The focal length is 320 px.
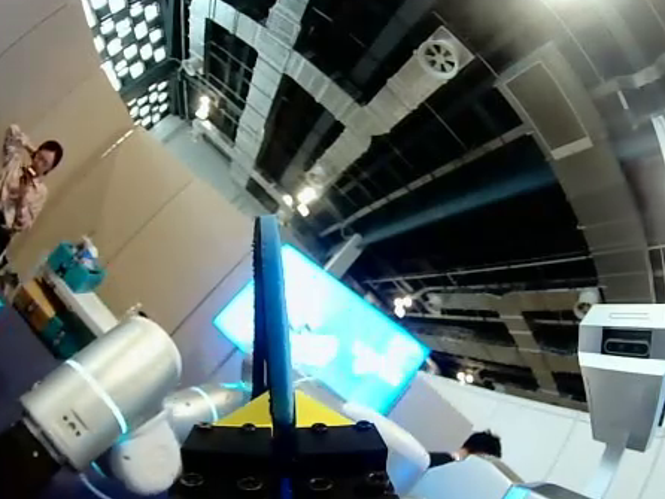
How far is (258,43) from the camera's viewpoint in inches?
158.68

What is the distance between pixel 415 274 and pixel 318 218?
2.61 metres

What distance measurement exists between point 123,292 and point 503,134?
14.290 ft

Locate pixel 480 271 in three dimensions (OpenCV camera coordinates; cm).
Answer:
(271.1, 36.1, 528.8)

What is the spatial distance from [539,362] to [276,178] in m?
7.22

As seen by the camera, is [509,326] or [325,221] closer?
[509,326]

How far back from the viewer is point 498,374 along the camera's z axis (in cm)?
629.8

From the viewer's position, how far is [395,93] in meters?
3.61

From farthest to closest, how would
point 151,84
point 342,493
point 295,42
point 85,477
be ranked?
1. point 151,84
2. point 295,42
3. point 85,477
4. point 342,493

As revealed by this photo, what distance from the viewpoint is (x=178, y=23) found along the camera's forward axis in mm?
4332

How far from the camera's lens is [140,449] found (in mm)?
230

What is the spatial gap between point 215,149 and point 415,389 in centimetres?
710.0

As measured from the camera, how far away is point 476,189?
14.012 ft

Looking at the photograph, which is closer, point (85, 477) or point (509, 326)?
point (85, 477)

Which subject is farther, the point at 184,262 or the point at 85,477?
the point at 184,262

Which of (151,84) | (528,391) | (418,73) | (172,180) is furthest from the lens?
(528,391)

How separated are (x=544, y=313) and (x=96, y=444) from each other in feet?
20.07

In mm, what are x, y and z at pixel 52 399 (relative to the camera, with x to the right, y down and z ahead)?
(-241, 131, 170)

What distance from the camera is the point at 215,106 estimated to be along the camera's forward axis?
20.765 feet

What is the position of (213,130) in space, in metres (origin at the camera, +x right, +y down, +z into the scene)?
(-2.729, -2.897, 6.766)

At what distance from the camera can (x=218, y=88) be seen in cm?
580.7

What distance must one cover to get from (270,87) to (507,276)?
16.913 feet

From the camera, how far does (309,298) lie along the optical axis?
1.68 metres
